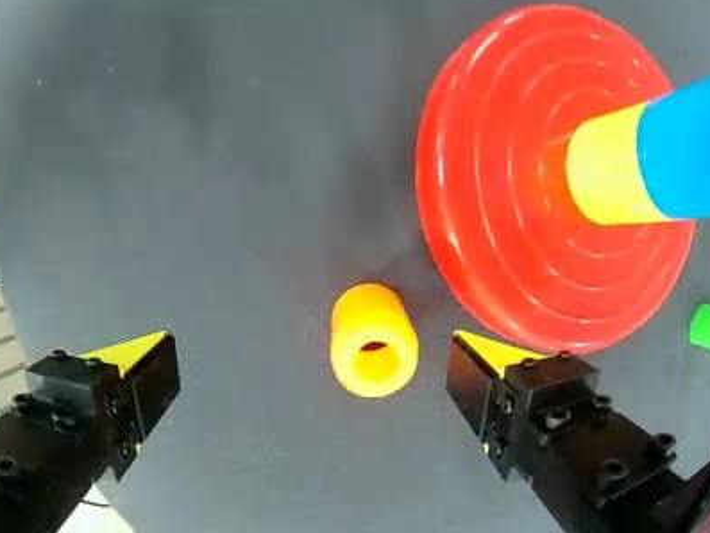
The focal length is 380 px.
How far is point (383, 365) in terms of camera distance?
0.118 meters

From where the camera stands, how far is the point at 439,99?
142mm

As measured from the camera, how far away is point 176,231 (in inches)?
6.36

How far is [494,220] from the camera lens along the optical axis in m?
0.141

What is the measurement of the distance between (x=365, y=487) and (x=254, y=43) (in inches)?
9.17

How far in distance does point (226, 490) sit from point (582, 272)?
0.699 feet

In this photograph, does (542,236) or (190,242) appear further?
(190,242)

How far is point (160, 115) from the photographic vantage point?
15.4 centimetres

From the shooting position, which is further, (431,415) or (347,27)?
(431,415)

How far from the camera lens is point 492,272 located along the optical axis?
0.470ft

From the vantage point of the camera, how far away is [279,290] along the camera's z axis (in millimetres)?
166

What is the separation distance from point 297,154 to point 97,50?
0.443ft

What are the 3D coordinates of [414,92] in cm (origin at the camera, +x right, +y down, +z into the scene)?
(2.8, -7.7, 15.5)

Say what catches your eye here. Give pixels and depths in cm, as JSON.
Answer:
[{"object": "orange cylinder", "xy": [372, 338], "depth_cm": 11.5}]

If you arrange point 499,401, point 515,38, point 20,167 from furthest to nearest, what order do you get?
point 20,167 > point 515,38 > point 499,401

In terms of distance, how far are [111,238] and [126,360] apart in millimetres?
109

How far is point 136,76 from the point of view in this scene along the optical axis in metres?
0.151

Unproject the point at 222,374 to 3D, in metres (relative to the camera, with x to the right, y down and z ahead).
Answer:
(-0.062, 0.054, 0.171)
